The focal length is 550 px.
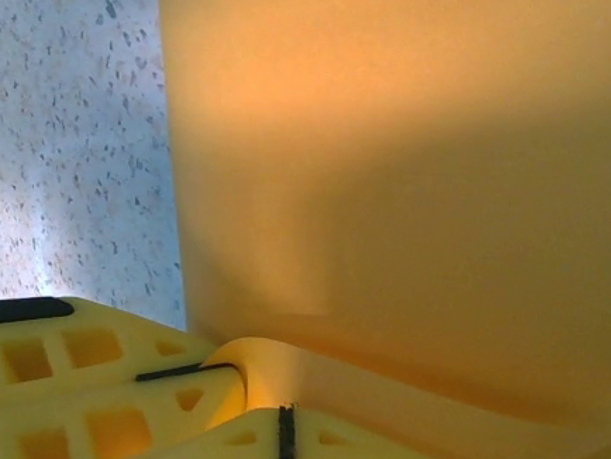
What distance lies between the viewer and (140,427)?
0.096 metres

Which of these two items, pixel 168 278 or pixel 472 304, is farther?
pixel 168 278

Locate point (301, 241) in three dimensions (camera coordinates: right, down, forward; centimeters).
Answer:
(-0.1, 0.2, 9.9)

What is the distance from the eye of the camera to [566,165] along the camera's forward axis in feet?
0.219

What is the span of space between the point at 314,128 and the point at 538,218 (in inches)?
1.52

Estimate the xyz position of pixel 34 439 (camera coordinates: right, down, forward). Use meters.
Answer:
(-0.043, 0.034, 0.085)

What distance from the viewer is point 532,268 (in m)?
0.072

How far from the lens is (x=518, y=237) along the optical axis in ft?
0.238

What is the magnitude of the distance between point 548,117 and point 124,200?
10.5 cm

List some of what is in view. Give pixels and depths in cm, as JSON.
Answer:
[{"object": "paper", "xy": [435, 145], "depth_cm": 7.8}]

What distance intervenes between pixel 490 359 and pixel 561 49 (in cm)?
4.1

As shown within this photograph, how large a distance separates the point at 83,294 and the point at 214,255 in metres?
0.073

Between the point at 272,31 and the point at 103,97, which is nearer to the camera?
the point at 272,31

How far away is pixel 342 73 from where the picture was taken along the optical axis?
86mm

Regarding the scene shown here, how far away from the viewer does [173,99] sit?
0.384ft

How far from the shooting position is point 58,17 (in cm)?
14.7

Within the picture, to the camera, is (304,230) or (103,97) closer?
(304,230)

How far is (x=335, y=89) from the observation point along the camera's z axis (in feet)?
0.288
